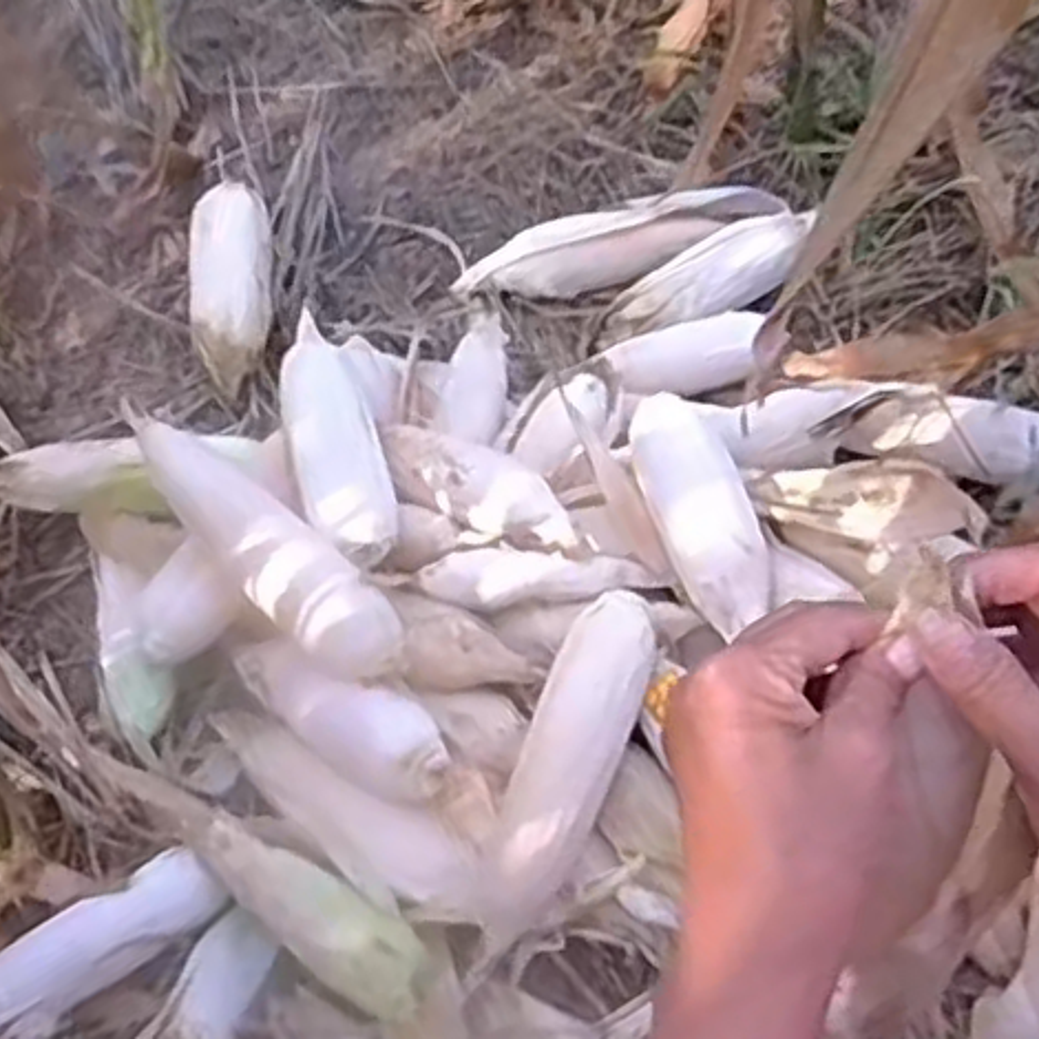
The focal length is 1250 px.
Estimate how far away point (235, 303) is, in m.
1.104
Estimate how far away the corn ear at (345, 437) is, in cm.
92.7
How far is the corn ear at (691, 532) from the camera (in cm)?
85.7
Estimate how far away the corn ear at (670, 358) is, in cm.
103.2
